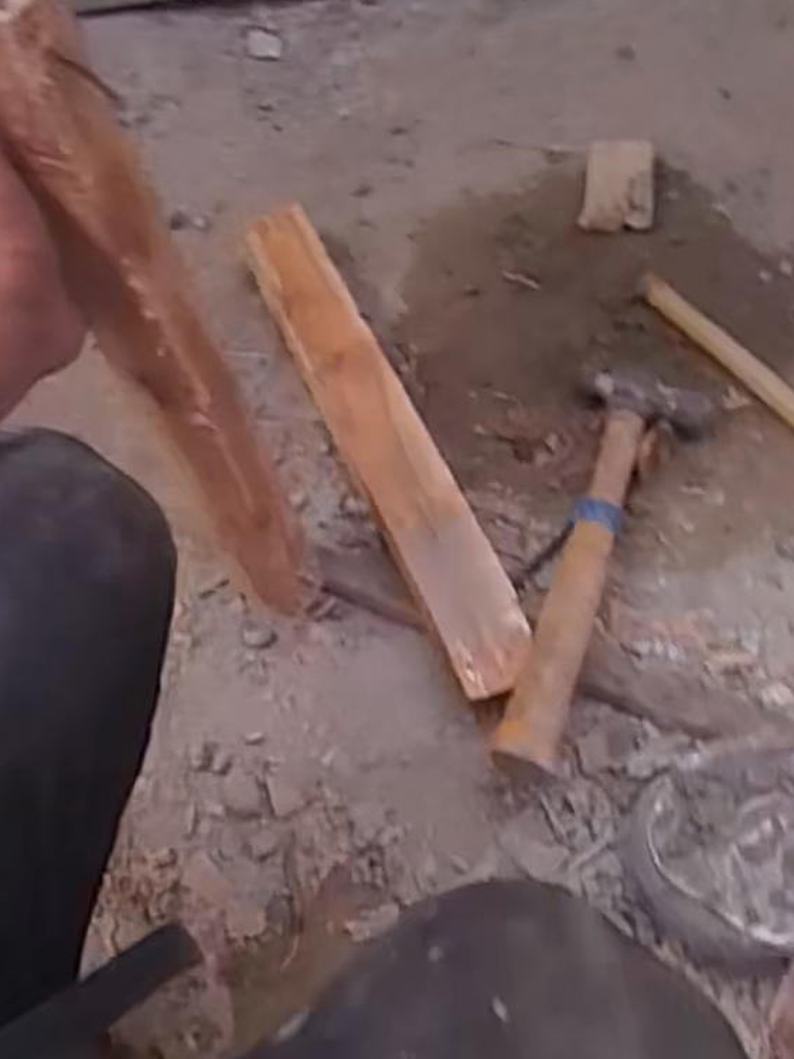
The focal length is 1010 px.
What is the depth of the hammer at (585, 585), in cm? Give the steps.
Opposite edges: (653, 378), (525, 766)
Physical size parallel to the image plane ≈ 28.3 cm
Size in pixels = sqrt((653 - 525)^2 + (766 - 378)^2) = 409 px
Depth = focal length * physical size / size in pixels = 1010 * 28.3 / 409 = 69.9 cm
